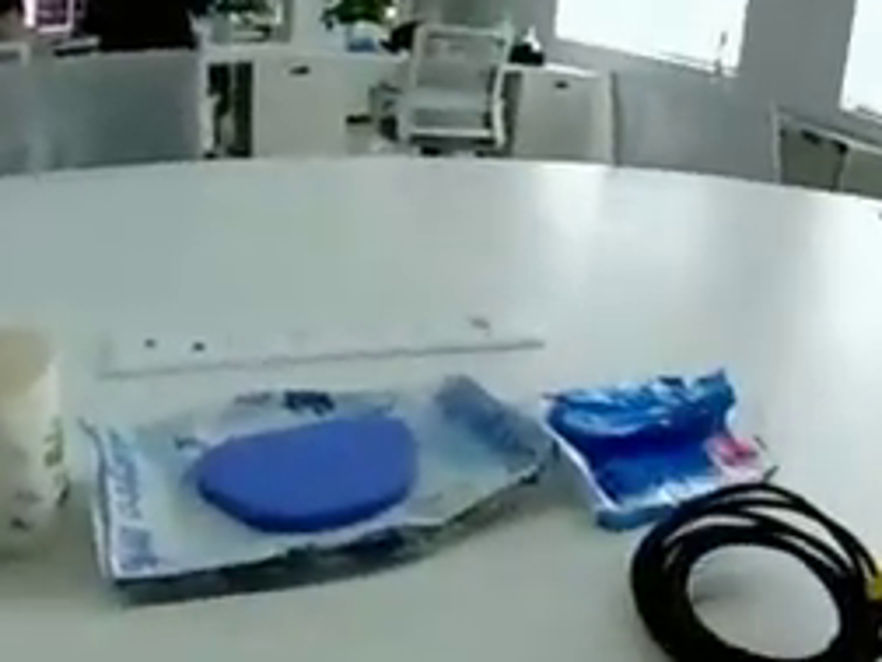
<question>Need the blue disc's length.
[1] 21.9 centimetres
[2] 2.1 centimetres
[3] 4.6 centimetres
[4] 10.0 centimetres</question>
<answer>4</answer>
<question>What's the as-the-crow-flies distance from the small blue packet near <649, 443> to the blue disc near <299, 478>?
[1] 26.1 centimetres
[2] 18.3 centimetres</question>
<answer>2</answer>
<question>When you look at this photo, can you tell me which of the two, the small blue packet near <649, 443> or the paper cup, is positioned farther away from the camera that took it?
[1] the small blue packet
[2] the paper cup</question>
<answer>1</answer>
